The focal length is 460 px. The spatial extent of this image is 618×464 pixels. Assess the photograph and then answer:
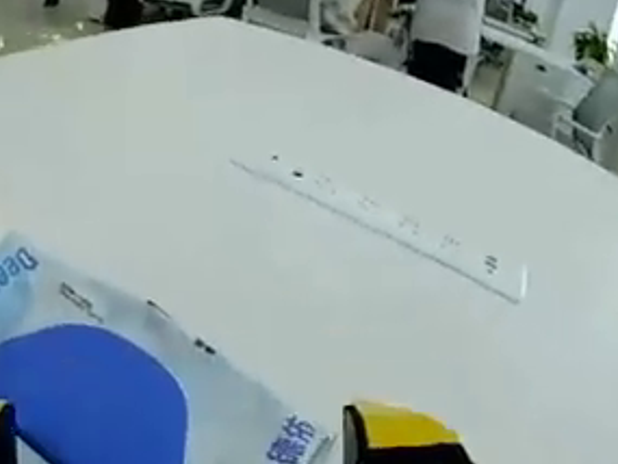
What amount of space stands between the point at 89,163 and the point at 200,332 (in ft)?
0.688

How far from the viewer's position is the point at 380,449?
0.086 meters

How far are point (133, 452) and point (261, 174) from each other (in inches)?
11.44

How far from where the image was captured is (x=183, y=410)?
19.7 cm

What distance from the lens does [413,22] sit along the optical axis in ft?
8.069

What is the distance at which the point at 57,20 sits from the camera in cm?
357.7

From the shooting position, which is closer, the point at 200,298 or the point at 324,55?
the point at 200,298

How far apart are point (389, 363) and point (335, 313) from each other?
49mm

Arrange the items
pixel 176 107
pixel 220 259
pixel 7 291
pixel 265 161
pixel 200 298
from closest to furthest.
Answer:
pixel 7 291 → pixel 200 298 → pixel 220 259 → pixel 265 161 → pixel 176 107

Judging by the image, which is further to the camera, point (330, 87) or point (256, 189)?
point (330, 87)

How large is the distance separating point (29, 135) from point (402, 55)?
2662mm

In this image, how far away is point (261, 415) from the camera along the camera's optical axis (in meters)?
0.207

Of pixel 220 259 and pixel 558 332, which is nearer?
pixel 220 259

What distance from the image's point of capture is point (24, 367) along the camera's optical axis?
18.4 cm

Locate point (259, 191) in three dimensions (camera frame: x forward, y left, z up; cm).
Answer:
(39.5, 4.3, 3.5)

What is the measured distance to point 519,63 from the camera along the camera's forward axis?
259.4cm

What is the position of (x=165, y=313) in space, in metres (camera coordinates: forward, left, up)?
(0.239, 0.077, -0.045)

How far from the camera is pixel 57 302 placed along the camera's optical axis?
22.2 cm

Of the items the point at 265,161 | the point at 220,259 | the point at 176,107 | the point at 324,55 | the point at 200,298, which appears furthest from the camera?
the point at 324,55

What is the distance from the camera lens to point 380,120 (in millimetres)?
624

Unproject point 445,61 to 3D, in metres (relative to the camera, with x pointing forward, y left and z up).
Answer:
(2.478, -0.844, 0.953)

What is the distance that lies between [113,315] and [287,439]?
0.372ft

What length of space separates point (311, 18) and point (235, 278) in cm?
202.7
